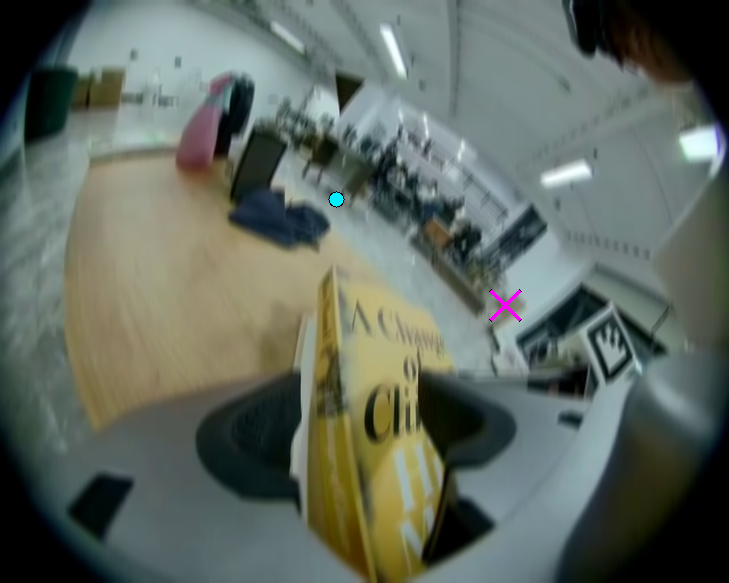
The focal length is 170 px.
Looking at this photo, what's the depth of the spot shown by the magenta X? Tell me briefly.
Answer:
Looks like 337 centimeters.
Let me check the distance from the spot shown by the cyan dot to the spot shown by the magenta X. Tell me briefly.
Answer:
Around 424 centimeters, point to point.
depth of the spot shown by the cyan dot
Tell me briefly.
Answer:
The spot shown by the cyan dot sits about 233 centimeters away.
